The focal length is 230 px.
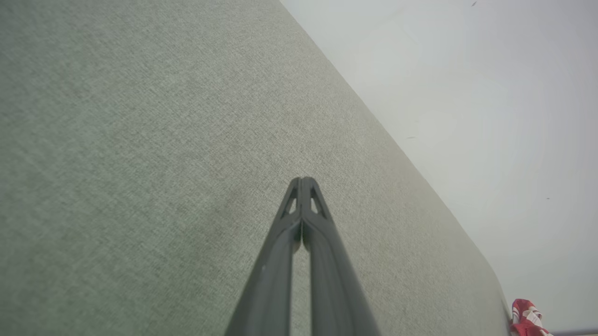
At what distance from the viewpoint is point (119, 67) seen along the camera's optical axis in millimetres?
136

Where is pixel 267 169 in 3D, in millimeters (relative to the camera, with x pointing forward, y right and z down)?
(180, -25, -7)

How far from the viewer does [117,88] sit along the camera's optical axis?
0.130m

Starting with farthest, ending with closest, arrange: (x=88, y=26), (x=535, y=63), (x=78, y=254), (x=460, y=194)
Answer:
(x=460, y=194) > (x=535, y=63) > (x=88, y=26) > (x=78, y=254)

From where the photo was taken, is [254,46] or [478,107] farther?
[478,107]

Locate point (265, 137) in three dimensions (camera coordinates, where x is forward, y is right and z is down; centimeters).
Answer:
(19.1, -2.9, -3.4)

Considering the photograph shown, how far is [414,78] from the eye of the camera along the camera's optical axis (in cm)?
54.6

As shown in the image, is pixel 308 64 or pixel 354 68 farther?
pixel 354 68

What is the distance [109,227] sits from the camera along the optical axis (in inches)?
4.22

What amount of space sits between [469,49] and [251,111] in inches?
21.92

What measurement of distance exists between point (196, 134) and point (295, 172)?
8.4cm

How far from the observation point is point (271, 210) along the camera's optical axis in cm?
16.7

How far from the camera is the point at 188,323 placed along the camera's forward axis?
114 mm

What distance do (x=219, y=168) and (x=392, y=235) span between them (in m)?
0.206

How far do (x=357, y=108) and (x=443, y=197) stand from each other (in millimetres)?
511

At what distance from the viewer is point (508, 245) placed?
0.748 meters

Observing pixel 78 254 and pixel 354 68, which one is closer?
pixel 78 254

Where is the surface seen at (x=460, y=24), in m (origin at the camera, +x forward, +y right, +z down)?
(0.465, 0.341, -0.327)

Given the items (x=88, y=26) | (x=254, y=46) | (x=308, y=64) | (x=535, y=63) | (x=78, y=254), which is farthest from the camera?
(x=535, y=63)

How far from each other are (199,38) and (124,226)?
163 millimetres

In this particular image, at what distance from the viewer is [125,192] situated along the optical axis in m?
0.116

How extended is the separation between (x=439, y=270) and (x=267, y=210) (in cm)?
27.5

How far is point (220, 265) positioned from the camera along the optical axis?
13.3 cm
